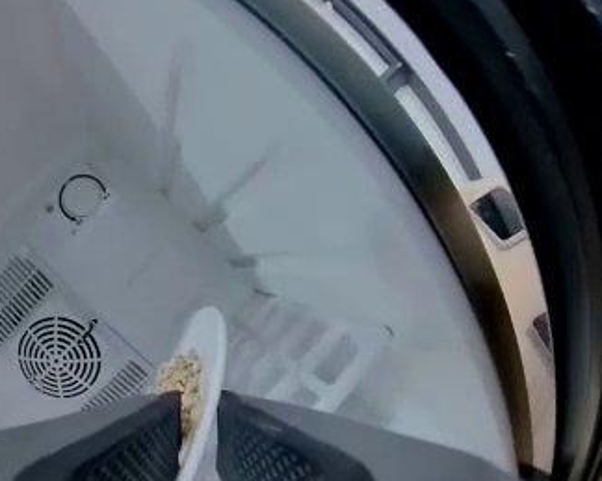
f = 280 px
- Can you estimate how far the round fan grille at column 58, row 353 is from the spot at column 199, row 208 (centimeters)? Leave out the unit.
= 18.9
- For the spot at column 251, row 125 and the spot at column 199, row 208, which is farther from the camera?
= spot at column 199, row 208
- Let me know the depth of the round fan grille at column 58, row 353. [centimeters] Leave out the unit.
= 17.3
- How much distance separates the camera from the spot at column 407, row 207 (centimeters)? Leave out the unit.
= 8.1
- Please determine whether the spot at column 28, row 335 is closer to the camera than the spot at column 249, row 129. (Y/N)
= N
